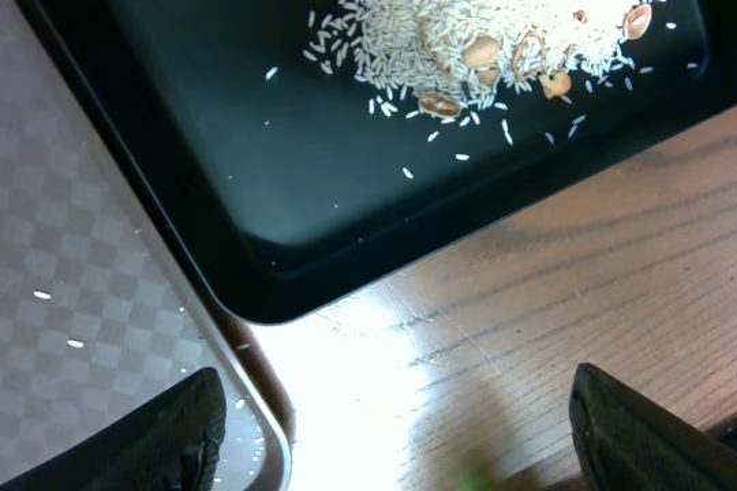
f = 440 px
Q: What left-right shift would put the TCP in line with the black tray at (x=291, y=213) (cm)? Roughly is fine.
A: 5 centimetres left.
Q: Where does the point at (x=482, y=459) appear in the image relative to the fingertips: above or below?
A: Below.
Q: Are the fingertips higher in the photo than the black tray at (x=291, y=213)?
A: No.
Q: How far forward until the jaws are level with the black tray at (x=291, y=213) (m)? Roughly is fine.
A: 0.13 metres.
